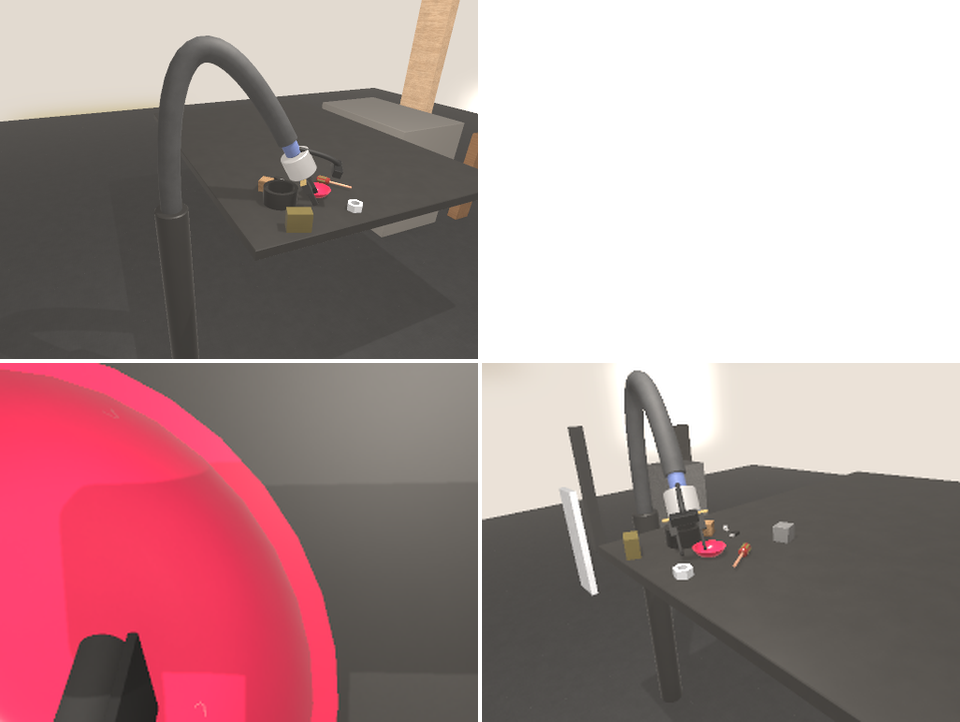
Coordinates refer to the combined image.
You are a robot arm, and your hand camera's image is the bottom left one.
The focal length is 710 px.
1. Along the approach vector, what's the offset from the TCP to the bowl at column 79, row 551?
approx. 15 mm
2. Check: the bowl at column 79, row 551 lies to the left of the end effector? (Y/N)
Y
